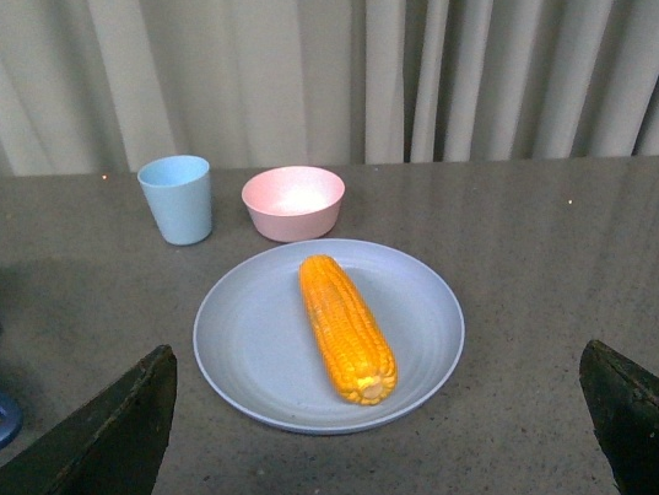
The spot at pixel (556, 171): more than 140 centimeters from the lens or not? no
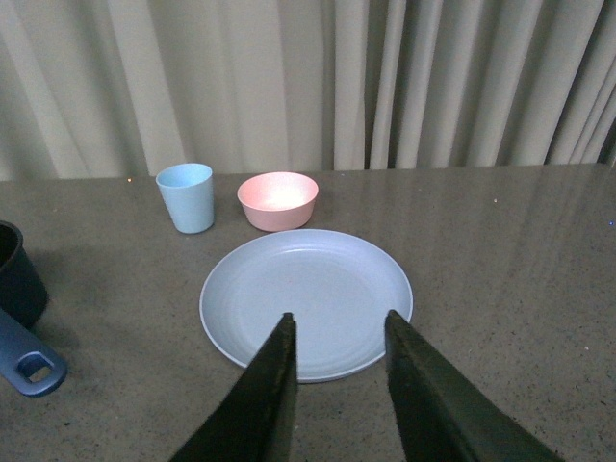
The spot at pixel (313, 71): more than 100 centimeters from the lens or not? no
